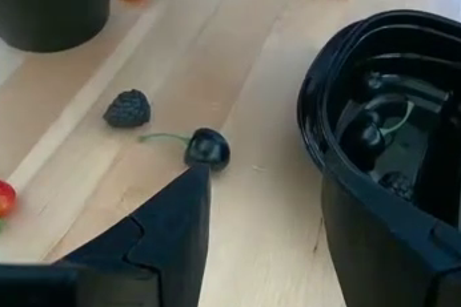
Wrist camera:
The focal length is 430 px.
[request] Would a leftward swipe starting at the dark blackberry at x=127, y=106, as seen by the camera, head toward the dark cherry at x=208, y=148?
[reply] No
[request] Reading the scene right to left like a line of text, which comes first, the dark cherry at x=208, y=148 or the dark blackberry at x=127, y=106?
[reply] The dark cherry
